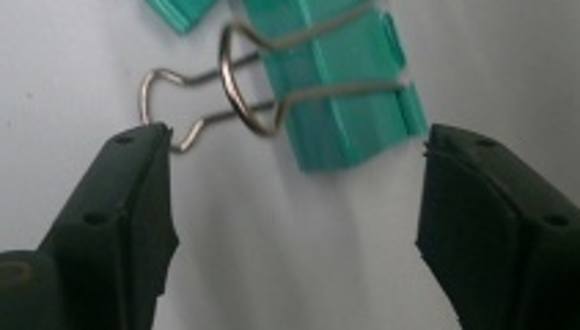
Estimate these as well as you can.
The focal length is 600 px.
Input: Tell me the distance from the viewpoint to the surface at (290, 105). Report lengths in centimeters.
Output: Approximately 12.1 cm
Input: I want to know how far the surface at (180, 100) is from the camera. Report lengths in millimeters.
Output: Approximately 126 mm
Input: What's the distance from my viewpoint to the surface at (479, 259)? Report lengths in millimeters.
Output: Approximately 85 mm
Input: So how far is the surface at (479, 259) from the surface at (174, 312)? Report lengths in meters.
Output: Approximately 0.071 m
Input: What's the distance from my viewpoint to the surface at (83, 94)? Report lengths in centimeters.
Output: Approximately 12.4 cm
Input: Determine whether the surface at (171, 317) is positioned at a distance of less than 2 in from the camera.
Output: No
